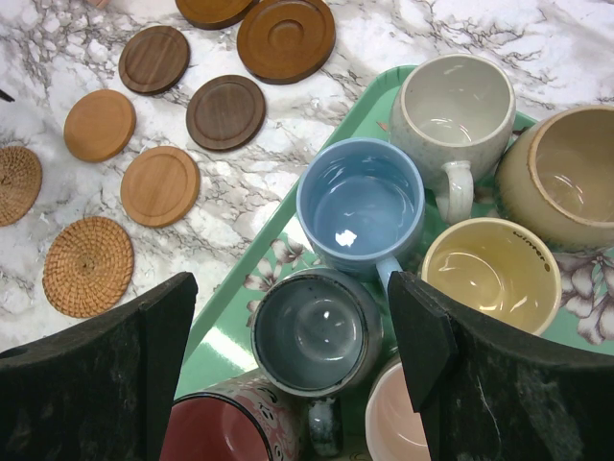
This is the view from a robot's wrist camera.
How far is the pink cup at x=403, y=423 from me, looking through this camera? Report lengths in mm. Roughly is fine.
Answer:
293 millimeters.
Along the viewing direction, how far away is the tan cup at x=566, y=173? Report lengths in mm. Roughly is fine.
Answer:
307 millimeters.
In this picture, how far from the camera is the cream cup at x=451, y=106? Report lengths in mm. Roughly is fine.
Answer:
323 millimeters.
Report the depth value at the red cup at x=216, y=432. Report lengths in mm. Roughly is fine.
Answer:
313 millimeters.
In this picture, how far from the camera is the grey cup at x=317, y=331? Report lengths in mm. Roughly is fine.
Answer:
329 millimeters.
